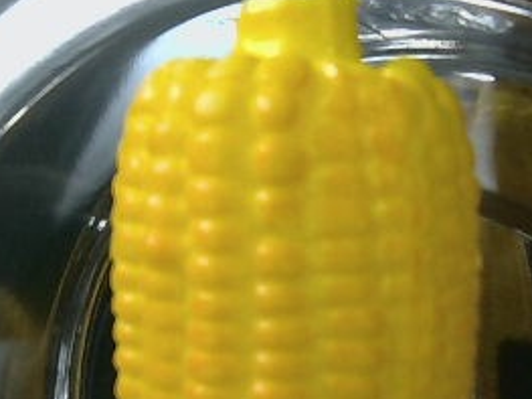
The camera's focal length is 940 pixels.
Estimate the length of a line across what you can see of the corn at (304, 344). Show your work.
Actual size ≈ 4.9 cm
Opposite edges: (116, 344), (474, 344)
Size in the image = 474 - 116 = 358 px
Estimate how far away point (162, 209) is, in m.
0.12
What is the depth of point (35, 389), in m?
0.24
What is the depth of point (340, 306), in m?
0.12
